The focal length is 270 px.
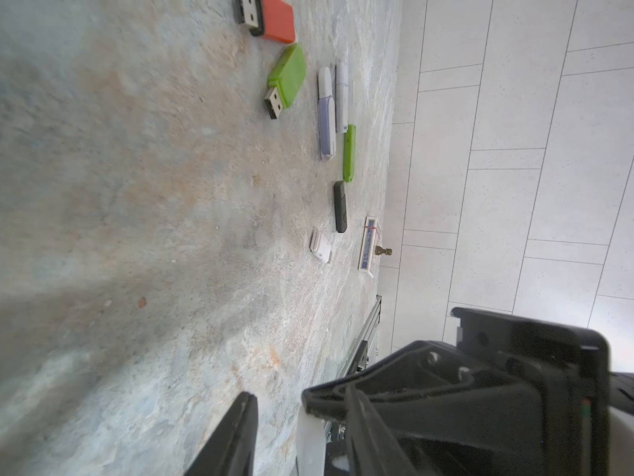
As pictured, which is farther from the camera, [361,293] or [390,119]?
[390,119]

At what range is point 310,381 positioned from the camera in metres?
0.267

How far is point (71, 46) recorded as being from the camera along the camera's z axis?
68mm

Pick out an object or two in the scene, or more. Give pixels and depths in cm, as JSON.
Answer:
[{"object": "white cap", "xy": [320, 246], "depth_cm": 23.8}]

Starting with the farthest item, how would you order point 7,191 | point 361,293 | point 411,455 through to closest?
point 361,293 → point 411,455 → point 7,191

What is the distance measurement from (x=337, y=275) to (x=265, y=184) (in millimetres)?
189

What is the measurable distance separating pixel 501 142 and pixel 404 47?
28.2cm

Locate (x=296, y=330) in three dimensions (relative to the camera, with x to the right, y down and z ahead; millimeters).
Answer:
(-18, 73, 221)

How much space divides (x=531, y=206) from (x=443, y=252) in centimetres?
18.6

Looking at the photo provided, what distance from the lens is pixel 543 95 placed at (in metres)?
0.549

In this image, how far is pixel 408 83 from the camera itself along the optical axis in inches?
24.36

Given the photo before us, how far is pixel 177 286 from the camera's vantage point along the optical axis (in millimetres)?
105

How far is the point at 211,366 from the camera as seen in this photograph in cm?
12.8

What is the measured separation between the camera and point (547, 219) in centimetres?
57.3

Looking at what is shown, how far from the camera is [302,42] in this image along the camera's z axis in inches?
7.42

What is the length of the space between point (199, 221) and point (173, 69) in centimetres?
5.4

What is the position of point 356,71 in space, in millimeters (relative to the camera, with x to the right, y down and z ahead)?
(44, -177, 313)

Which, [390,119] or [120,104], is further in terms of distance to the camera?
[390,119]
